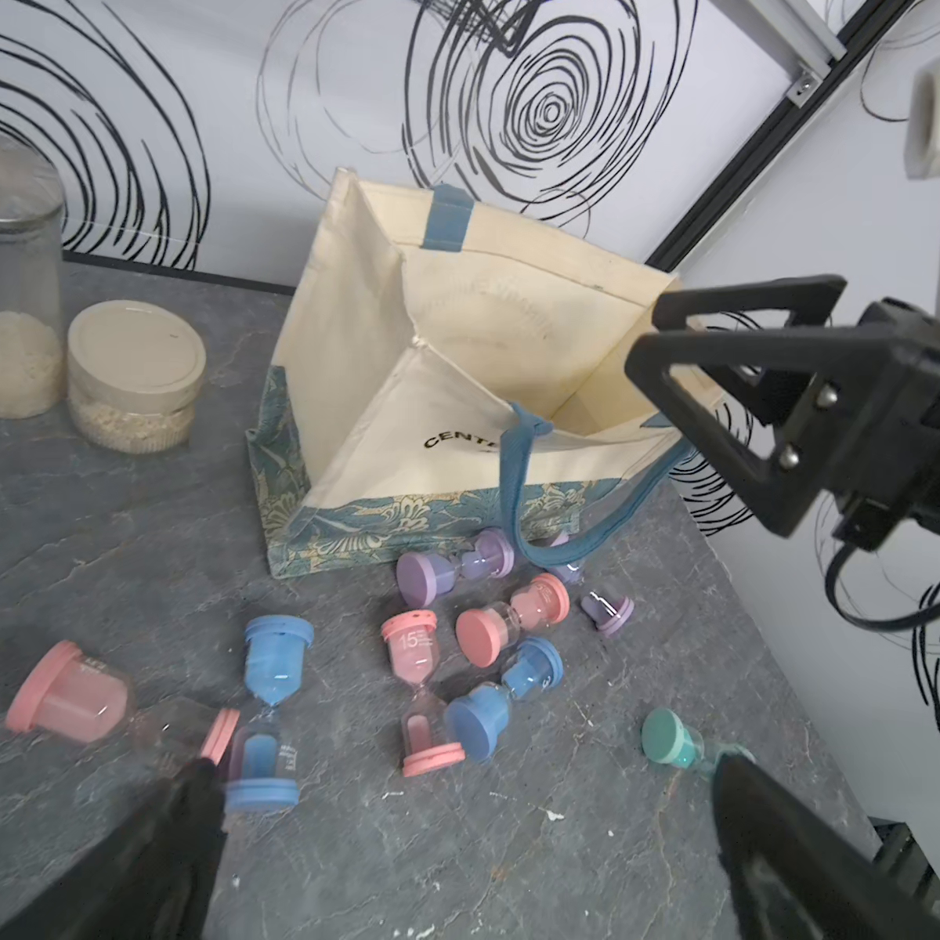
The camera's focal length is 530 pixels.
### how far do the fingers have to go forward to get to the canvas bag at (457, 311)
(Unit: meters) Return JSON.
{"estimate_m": 0.377}

